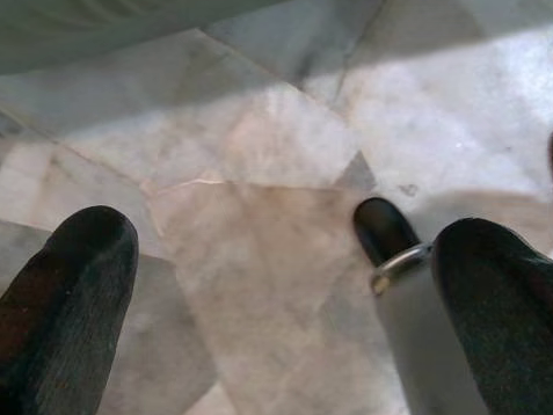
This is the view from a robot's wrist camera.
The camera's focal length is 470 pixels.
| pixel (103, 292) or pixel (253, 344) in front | Pixel (103, 292). |
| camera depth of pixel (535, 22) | 61.2 cm. |
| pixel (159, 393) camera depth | 73.9 cm. |
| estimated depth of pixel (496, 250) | 8.6 cm. |
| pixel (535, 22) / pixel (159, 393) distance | 75.1 cm. |
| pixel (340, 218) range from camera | 66.8 cm. |
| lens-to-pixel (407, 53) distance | 63.2 cm. |
